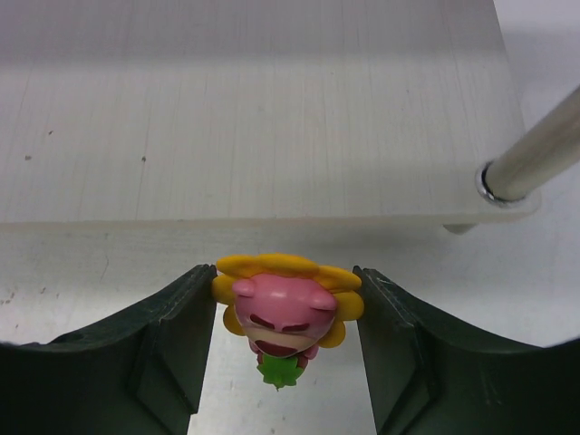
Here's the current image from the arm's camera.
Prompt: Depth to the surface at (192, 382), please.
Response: About 11.2 cm.

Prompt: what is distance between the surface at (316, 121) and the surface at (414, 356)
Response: About 16.8 cm.

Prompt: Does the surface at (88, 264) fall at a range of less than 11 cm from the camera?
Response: No.

